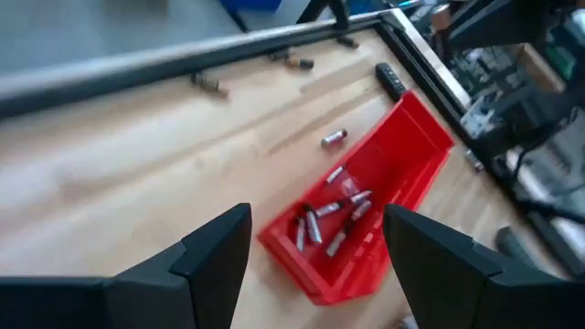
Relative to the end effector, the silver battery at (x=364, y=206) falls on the right.
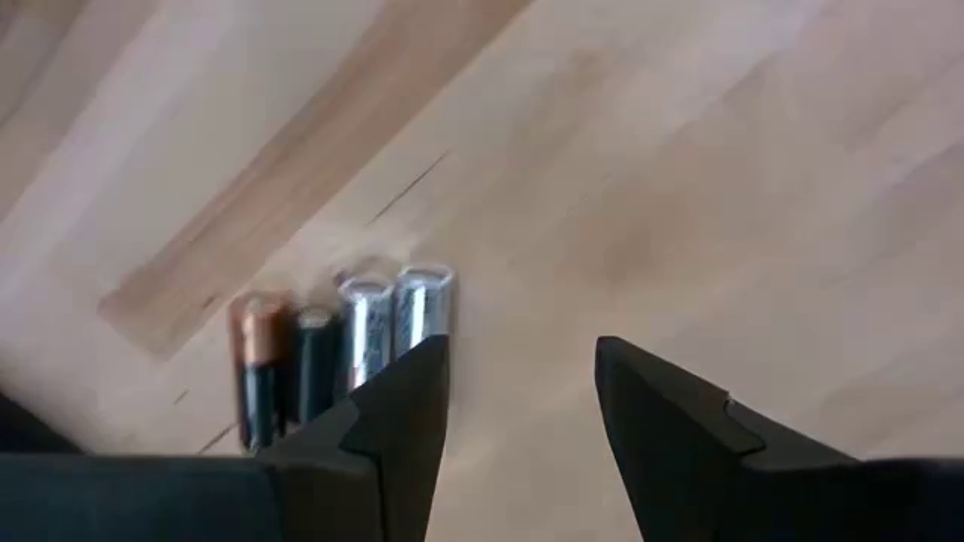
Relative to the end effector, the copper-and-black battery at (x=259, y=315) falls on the left.
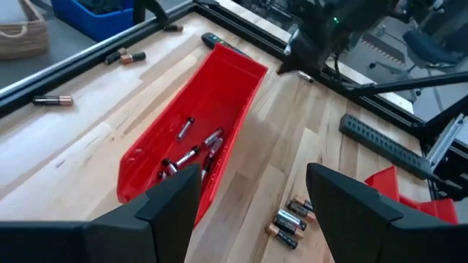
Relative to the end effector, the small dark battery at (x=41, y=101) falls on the left.
